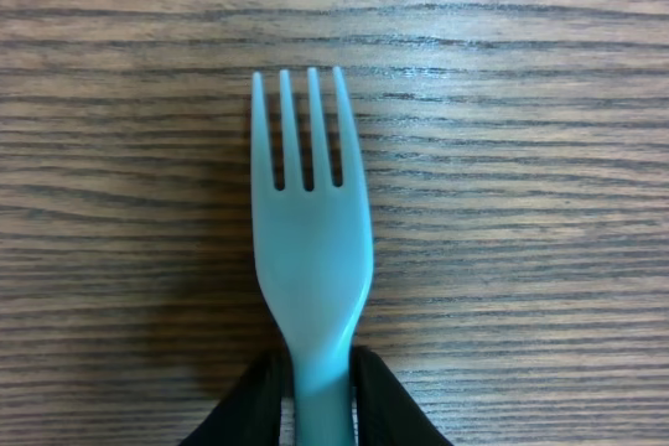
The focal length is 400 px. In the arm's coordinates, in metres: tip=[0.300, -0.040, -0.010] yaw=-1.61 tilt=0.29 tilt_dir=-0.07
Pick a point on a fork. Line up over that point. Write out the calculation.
Fork: pixel (312, 223)
Spot straight below the gripper: (316, 366)
Error right in the image ≈ -0.001 m
Error up in the image ≈ 0.036 m
Image right, in the arm's axes = (cos(yaw), sin(yaw)) = (cos(-1.61), sin(-1.61)) = (-0.039, -0.999)
Image up, in the arm's axes = (-sin(yaw), cos(yaw)) = (0.999, -0.039)
Move = error right × image right + error up × image up = -0.001 × (-0.039, -0.999) + 0.036 × (0.999, -0.039) = (0.036, 0.000) m
Goal = tip + move = (0.300, -0.040) + (0.036, 0.000) = (0.336, -0.040) m
Distance to move = √(0.036² + 0.000²) = 0.036 m
Lined up before moving (within 0.02 m)? 0.036 ≥ 0.02, so no
